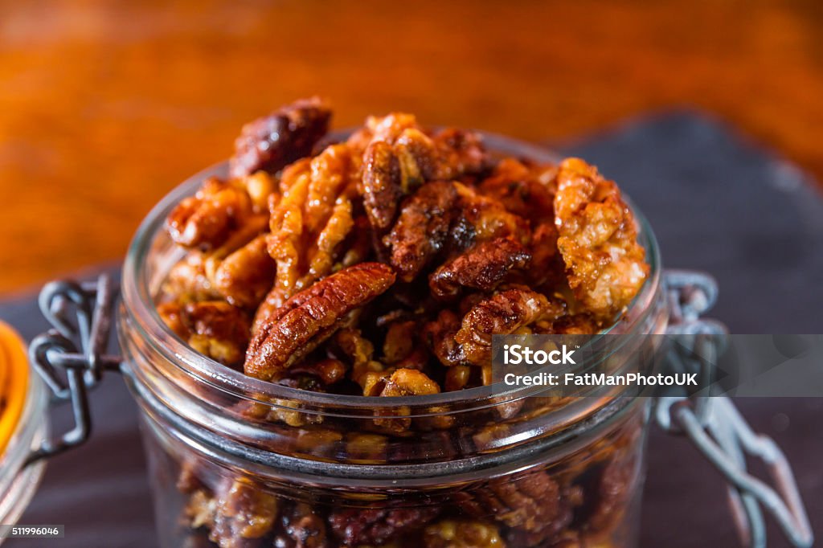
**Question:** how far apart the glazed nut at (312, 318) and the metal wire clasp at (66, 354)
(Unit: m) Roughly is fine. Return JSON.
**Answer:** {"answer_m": 0.06}

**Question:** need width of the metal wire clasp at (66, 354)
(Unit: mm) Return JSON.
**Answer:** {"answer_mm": 18}

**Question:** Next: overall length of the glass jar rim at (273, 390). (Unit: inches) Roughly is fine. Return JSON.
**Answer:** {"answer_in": 4}

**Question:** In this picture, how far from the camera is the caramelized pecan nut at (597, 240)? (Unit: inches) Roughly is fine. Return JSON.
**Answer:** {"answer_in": 9}

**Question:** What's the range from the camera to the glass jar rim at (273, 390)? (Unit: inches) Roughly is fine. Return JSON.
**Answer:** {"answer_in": 8}

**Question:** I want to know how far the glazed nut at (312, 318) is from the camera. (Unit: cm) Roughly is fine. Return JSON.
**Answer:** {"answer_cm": 21}

